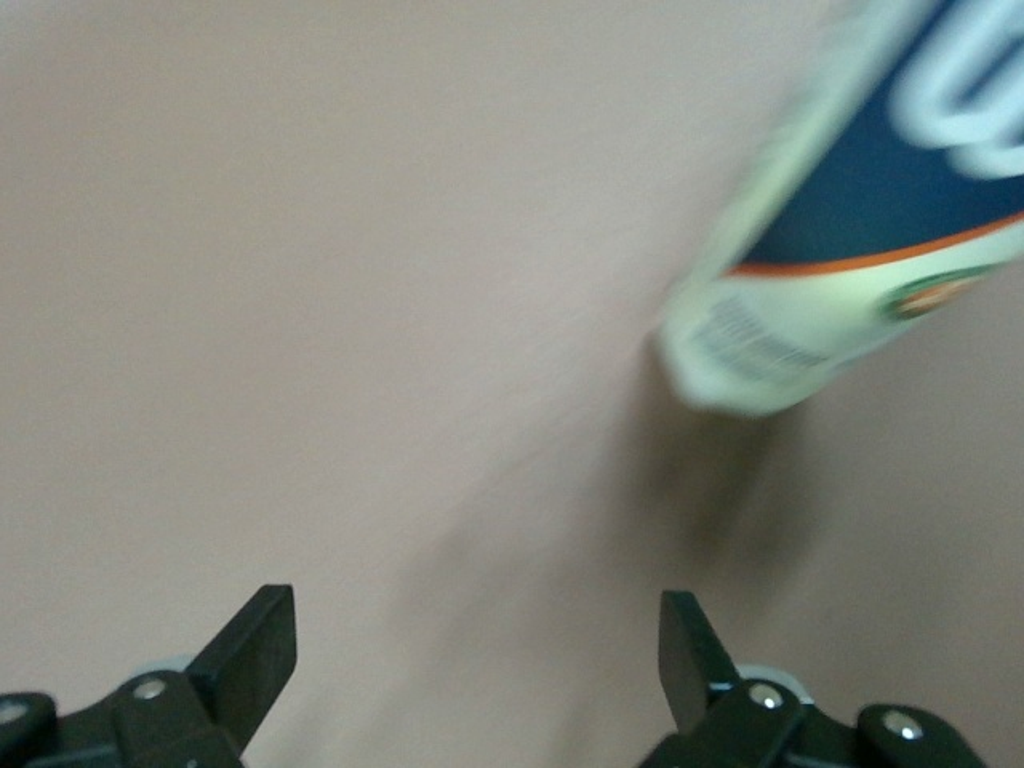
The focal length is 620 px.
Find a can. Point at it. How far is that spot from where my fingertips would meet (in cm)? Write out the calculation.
Where the fingertips would meet: pixel (478, 625), depth ≈ 16.4 cm
Can: pixel (848, 242), depth ≈ 16.4 cm
Forward = object depth − fingertip depth = 16.4 − 16.4 = 0.0 cm
Right of the fingertips ≈ 9.9 cm
Down from the fingertips ≈ -10.2 cm
Distance = √(forward² + right² + down²) = √(0.0² + 9.9² + (-10.2)²) = 14.2 cm
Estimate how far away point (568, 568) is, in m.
0.246
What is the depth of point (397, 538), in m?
0.244
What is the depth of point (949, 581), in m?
0.255
